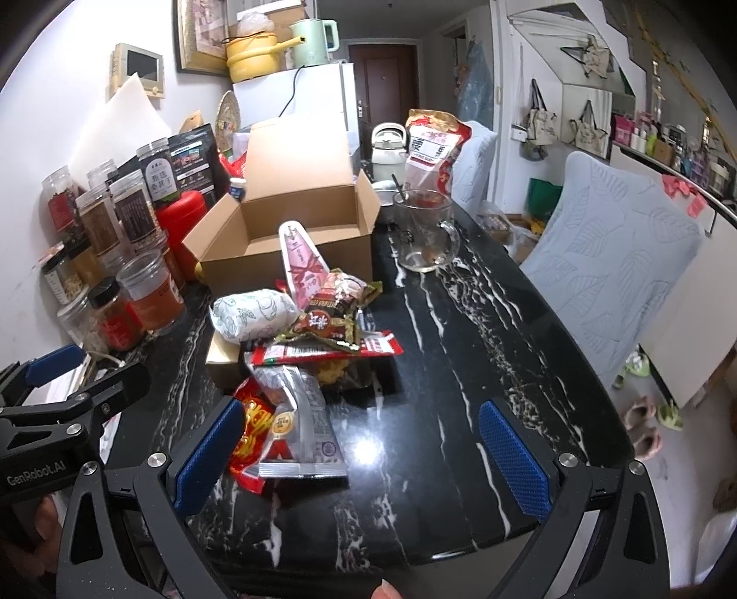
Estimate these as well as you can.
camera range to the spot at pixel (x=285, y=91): 86.5 cm
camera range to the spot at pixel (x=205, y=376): 30.1 cm
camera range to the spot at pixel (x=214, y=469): 7.7 cm
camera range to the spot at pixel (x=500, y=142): 162.0 cm
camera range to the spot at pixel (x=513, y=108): 141.9 cm
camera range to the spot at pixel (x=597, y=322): 48.4 cm
